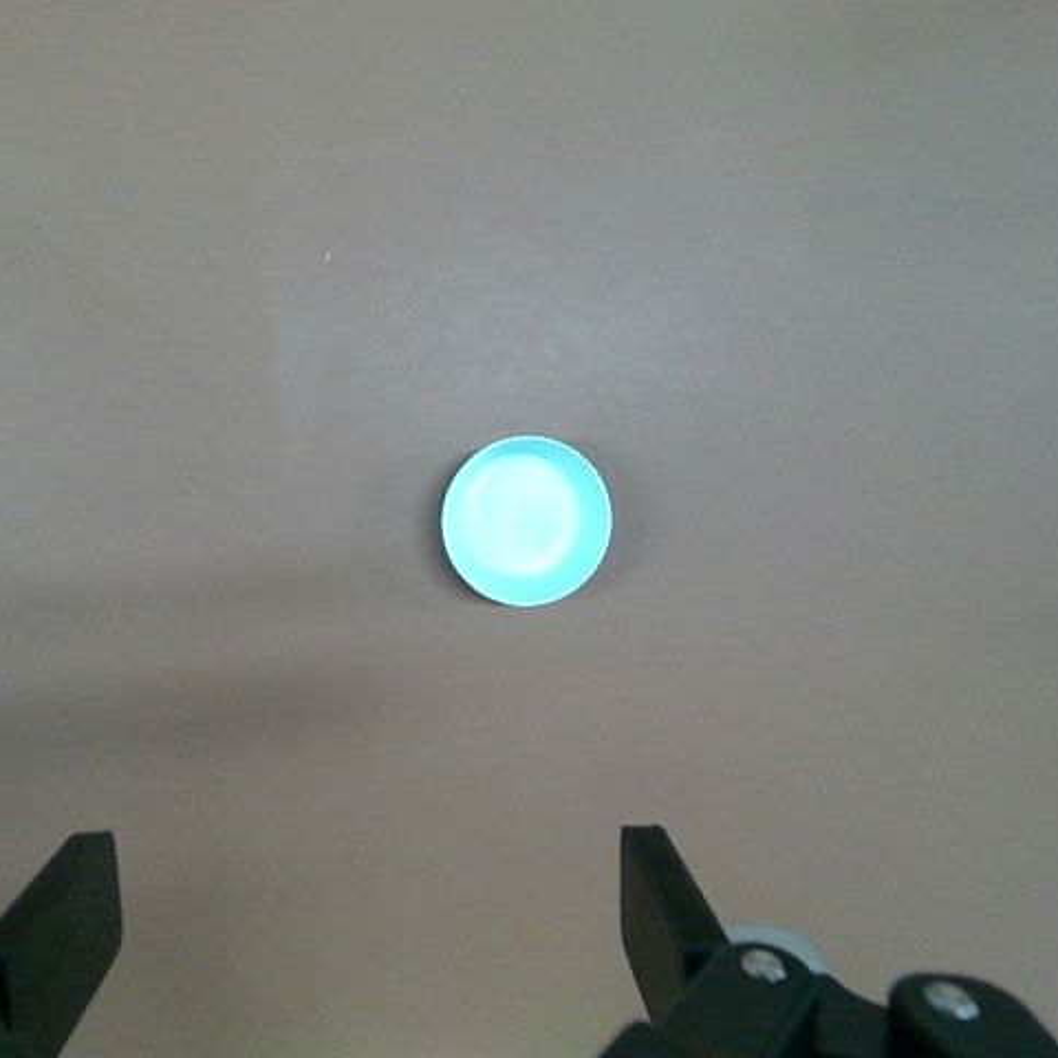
Looking at the picture, what's the actual width of the blue bowl?
[a] 12.3 centimetres [b] 23.0 centimetres
[a] 12.3 centimetres
What's the camera depth reading for the blue bowl?
[a] 63.9 centimetres [b] 15.3 centimetres [c] 31.3 centimetres [d] 7.5 centimetres
[a] 63.9 centimetres
